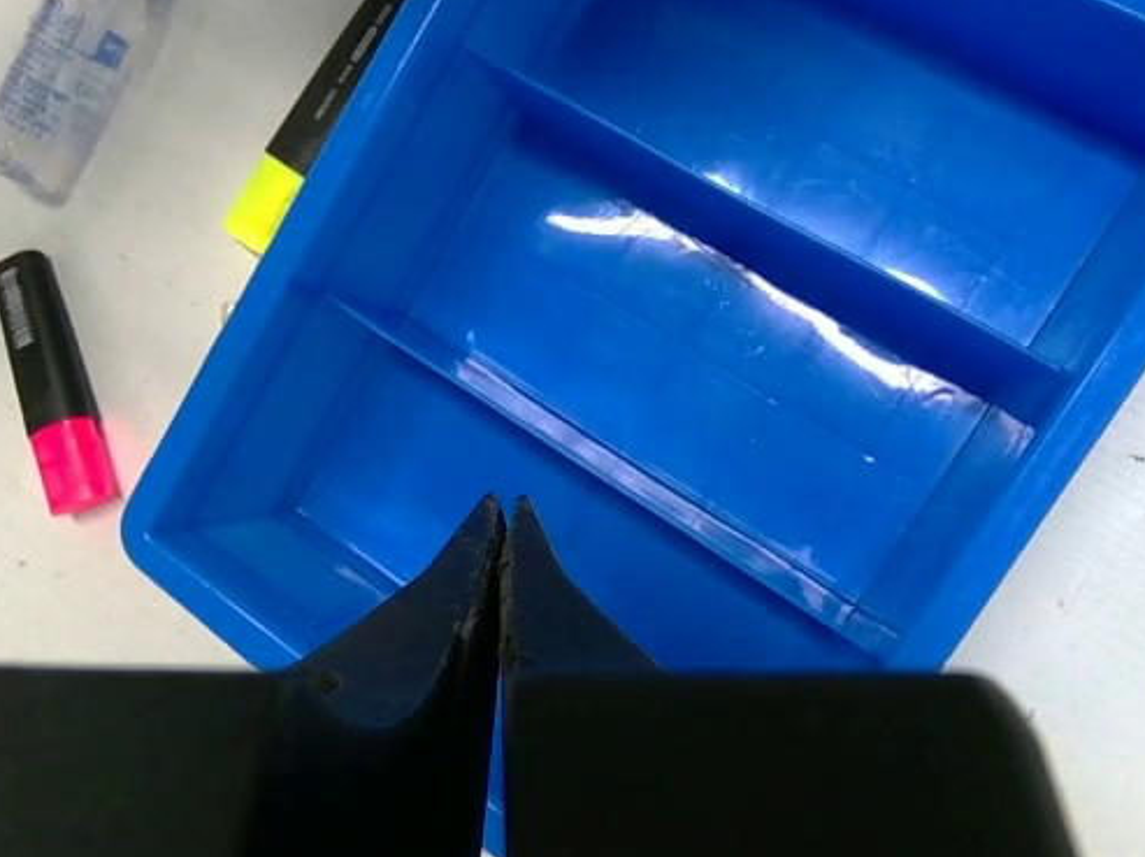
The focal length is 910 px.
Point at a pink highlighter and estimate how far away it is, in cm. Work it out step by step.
Location: (61, 414)
Endpoints: (13, 257), (88, 506)
Apparent size = √((88 - 13)² + (506 - 257)²) = 260 px
Actual size ≈ 10.5 cm
Distance = focal length · actual size / apparent size = 910 · 10.5 / 260 = 36.8 cm
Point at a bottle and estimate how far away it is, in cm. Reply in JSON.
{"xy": [61, 89], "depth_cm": 34.3}
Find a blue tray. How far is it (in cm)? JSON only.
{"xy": [902, 168], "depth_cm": 28.2}
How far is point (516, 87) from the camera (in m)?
0.270
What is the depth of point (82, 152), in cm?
35.9
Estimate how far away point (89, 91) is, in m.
0.350
